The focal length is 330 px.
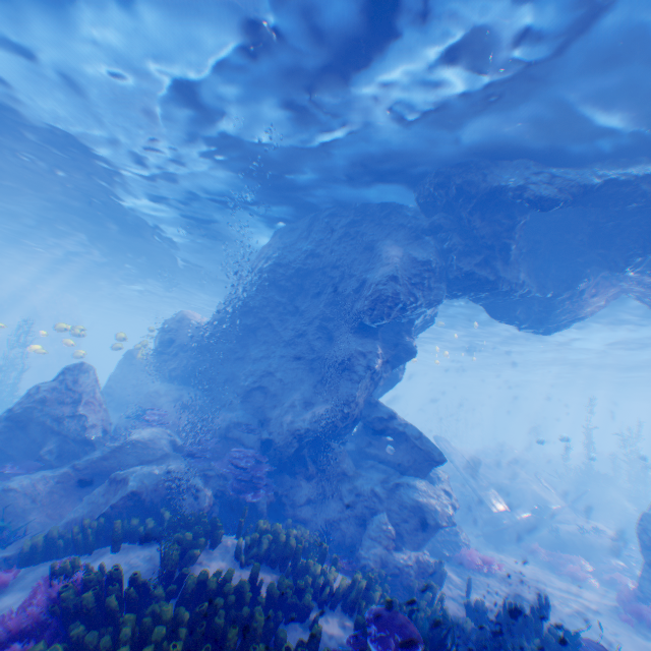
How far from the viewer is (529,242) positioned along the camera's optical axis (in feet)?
37.4

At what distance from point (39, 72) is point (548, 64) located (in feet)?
42.2

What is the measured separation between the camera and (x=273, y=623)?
17.1ft

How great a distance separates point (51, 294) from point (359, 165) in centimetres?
4242

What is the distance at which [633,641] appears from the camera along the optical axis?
30.2ft

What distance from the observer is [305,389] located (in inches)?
494

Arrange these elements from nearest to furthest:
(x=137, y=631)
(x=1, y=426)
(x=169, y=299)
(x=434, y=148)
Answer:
(x=137, y=631)
(x=434, y=148)
(x=1, y=426)
(x=169, y=299)

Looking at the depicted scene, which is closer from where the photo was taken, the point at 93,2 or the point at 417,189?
the point at 93,2

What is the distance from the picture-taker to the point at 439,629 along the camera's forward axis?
6.46 m

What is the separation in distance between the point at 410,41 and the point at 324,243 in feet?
23.4

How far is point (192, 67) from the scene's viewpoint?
26.7 feet

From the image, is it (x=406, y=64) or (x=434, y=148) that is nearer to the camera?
(x=406, y=64)

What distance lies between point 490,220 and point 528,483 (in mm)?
19719

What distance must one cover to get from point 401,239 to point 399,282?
2022mm

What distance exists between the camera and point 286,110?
8953 millimetres

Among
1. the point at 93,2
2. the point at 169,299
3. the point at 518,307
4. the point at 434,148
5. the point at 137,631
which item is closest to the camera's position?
the point at 137,631

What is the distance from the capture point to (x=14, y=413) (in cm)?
1026

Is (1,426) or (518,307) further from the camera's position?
(518,307)

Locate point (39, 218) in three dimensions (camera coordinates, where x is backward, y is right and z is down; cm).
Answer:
(-1870, -1645, -617)

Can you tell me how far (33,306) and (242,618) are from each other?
143 ft

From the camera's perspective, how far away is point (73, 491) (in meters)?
9.88

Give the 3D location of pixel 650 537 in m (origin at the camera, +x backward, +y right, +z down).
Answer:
(-11.29, 11.27, 7.36)

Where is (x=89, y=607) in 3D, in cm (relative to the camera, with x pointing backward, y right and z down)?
(-434, -315, 376)
